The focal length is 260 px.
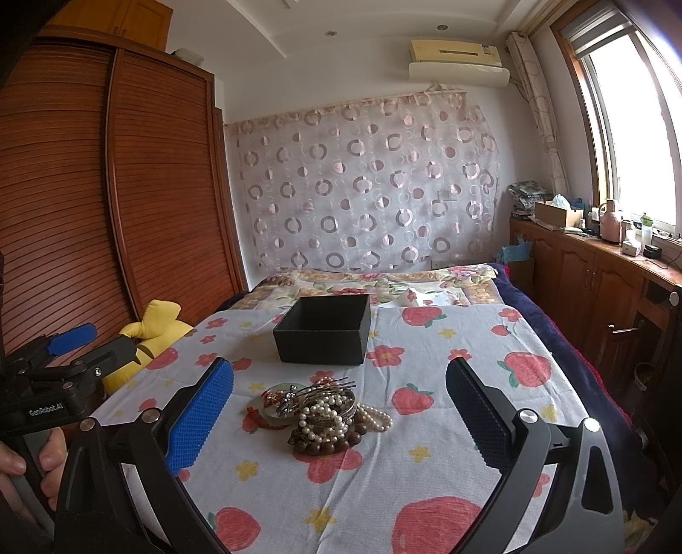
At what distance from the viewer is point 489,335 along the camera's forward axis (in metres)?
0.37

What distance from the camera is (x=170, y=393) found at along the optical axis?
321 mm

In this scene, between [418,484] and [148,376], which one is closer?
[418,484]

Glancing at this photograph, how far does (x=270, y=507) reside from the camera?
165 millimetres

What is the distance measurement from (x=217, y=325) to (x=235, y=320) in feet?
0.14

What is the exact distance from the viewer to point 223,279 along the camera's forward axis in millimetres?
1374

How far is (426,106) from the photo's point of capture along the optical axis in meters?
1.71

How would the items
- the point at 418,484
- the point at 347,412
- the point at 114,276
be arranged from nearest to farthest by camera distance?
the point at 418,484 → the point at 347,412 → the point at 114,276

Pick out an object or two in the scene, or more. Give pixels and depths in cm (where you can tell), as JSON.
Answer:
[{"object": "bedspread", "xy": [426, 477], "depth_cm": 18.0}, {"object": "box", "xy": [323, 329]}]

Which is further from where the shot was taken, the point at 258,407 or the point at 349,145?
the point at 349,145

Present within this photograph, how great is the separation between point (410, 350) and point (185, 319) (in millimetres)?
1067

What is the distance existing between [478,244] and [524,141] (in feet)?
3.59

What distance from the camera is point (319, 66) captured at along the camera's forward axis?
5.694 ft

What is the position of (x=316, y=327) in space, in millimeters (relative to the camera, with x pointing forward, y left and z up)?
(477, 42, -74)

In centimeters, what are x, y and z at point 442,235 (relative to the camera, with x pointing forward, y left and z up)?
(208.2, -87.1, 44.0)

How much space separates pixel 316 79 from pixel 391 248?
1705 millimetres

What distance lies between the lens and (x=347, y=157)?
2.00m

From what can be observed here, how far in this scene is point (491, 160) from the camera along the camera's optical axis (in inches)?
69.07
